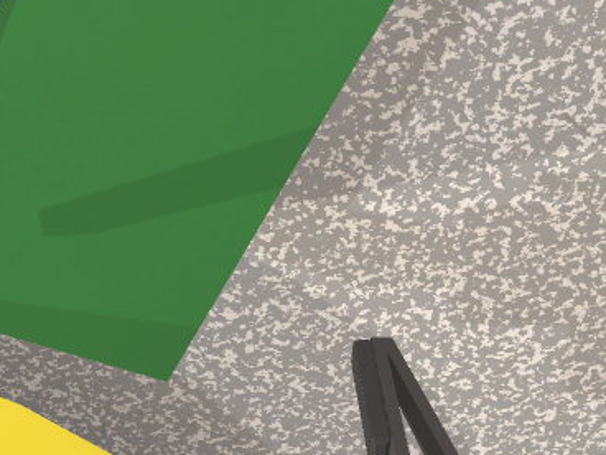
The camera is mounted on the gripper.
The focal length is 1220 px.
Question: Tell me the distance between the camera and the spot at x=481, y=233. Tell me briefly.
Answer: Looks like 201 mm.

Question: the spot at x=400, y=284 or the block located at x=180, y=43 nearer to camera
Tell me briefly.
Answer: The block located at x=180, y=43.

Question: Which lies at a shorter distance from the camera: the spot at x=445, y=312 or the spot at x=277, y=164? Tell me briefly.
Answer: The spot at x=277, y=164 sits closer.

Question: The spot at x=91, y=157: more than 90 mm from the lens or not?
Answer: yes

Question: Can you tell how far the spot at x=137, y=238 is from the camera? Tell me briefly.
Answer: I'd estimate 154 mm.

